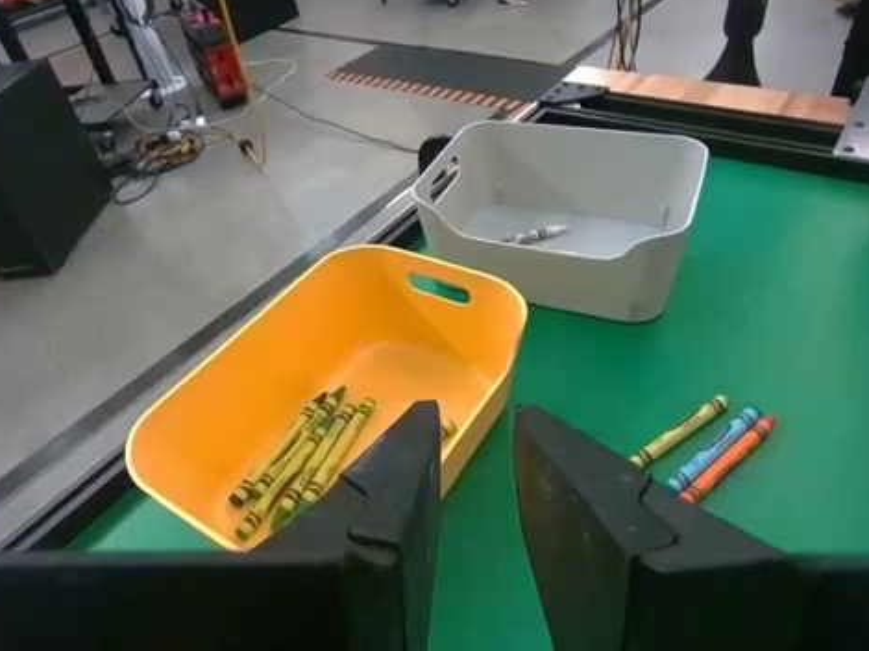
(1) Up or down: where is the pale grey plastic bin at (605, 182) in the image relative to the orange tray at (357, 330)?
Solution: up
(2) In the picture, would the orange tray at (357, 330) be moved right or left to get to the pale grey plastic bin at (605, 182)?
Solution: right
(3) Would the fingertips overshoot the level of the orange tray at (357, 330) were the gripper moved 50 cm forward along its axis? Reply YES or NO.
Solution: YES
